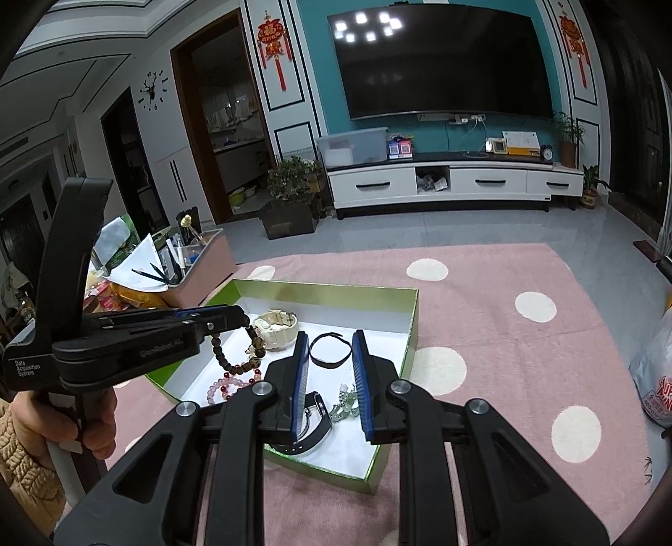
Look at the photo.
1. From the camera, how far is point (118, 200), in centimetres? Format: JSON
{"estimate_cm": 265}
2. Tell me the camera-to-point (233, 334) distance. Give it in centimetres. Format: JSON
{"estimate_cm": 38}
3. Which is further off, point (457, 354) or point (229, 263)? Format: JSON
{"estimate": "point (229, 263)"}
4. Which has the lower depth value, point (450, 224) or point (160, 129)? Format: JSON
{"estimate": "point (450, 224)"}
